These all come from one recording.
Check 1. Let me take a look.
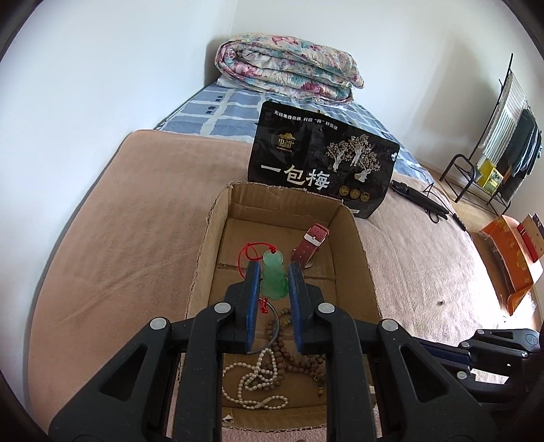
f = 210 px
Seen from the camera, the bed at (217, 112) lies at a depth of 61 centimeters.
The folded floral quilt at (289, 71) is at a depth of 82 centimeters.
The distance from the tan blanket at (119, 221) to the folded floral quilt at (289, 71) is 95 centimeters.
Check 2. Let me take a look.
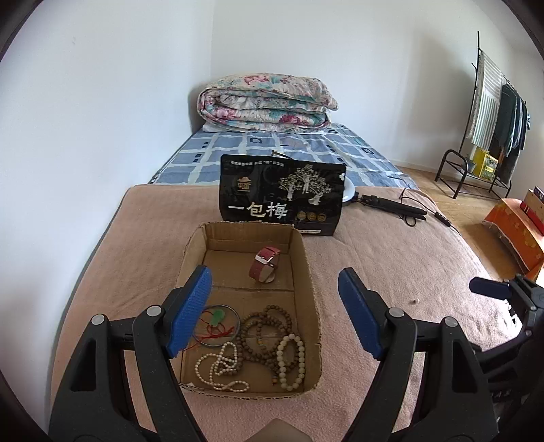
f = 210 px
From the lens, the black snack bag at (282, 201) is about 39 centimeters away.
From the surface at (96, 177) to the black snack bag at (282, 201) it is 42 centimeters.
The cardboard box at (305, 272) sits 28 centimeters from the camera.
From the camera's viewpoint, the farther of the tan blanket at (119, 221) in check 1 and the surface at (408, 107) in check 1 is the surface at (408, 107) in check 1.
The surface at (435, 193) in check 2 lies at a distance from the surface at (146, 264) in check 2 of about 194 centimeters.
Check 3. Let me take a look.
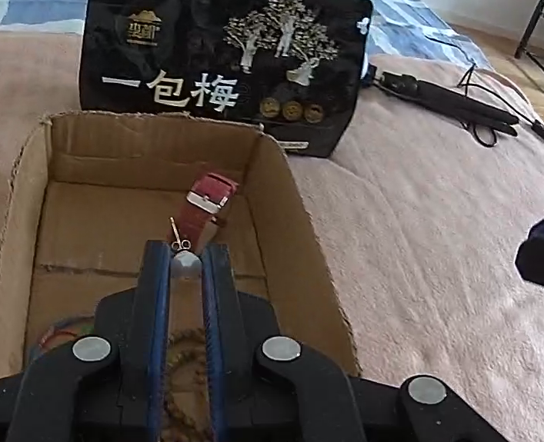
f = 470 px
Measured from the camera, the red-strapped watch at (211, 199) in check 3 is 28 centimeters away.
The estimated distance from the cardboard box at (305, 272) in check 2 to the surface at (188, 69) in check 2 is 105 centimeters.
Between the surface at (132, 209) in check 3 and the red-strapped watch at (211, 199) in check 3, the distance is 8 centimeters.
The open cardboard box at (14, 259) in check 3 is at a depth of 23 centimeters.
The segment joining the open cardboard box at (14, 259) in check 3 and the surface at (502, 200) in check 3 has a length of 47 centimeters.
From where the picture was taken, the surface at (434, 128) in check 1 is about 141 centimeters away.
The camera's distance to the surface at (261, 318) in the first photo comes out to 20 centimeters.
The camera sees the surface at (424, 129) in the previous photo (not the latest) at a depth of 150 centimeters.
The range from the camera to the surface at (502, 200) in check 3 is 48 centimeters.
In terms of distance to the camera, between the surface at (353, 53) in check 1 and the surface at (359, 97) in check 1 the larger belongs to the surface at (359, 97) in check 1.
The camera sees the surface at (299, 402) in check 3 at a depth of 7 centimeters.
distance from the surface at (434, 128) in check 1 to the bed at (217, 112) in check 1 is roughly 193 centimeters
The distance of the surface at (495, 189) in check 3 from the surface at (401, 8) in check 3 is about 56 centimeters.
